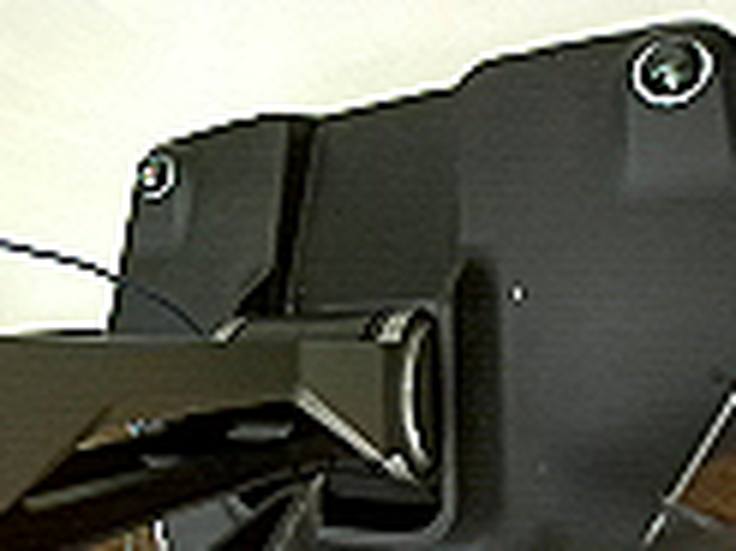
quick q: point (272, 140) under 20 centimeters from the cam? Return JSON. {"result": false}
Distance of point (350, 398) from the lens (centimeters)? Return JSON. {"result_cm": 32.3}
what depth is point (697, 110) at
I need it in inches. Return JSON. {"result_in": 15.2}
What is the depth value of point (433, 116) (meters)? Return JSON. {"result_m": 0.539}
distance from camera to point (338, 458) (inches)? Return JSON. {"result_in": 12.9}
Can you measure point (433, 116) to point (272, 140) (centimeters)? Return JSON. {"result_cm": 17.5}
